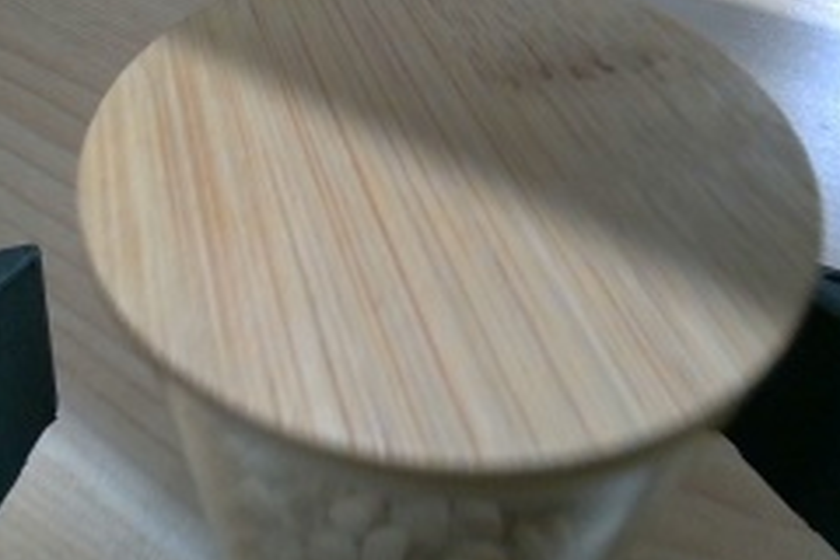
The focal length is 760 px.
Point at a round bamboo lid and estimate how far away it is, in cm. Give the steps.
Pixel: (453, 201)
Edges: (82, 215), (817, 215)
Apparent span = 817 - 82 = 735 px
True span ≈ 6.5 cm
Depth = focal length · true span / apparent span = 760 · 6.5 / 735 = 6.7 cm
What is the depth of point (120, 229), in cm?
6.6
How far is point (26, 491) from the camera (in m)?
0.137
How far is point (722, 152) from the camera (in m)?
0.071
